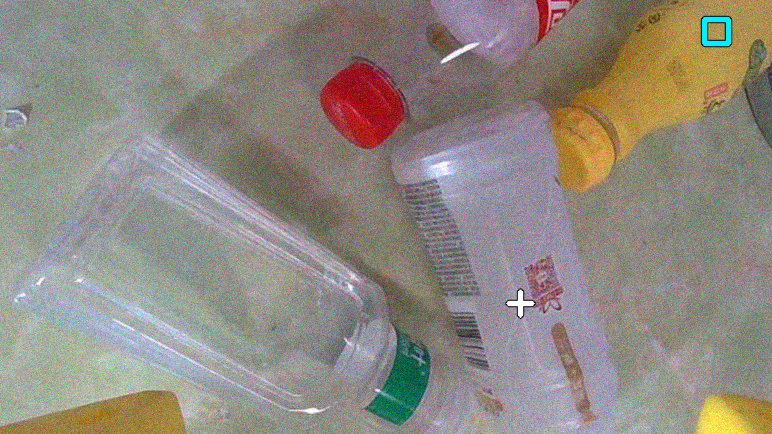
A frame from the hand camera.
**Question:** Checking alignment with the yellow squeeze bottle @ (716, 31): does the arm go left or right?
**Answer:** Right.

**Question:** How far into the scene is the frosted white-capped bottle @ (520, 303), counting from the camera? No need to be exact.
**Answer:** ~21 centimeters.

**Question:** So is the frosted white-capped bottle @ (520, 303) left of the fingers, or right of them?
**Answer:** Right.

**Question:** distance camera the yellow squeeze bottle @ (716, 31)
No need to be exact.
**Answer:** ~27 centimeters.

